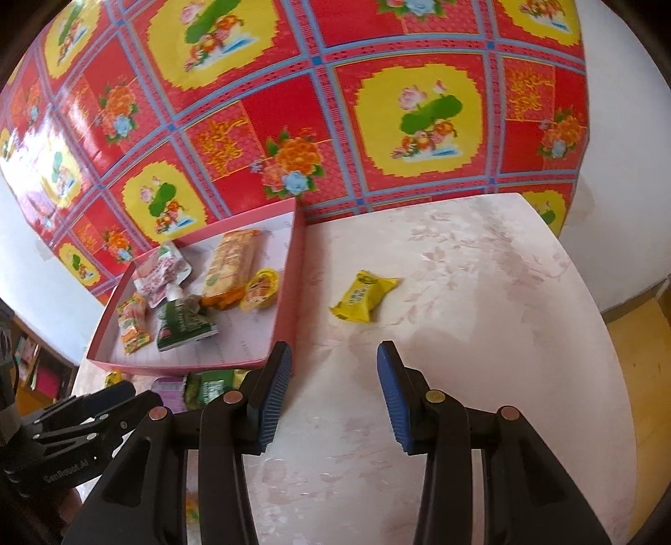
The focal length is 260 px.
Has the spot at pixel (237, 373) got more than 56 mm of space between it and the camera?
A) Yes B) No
A
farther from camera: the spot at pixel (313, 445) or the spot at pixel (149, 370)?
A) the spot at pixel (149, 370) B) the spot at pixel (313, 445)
A
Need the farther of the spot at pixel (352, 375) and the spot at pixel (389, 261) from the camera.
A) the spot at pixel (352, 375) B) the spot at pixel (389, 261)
B
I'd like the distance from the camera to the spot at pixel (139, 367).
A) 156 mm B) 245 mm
A
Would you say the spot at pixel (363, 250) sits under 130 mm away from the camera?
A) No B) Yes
A
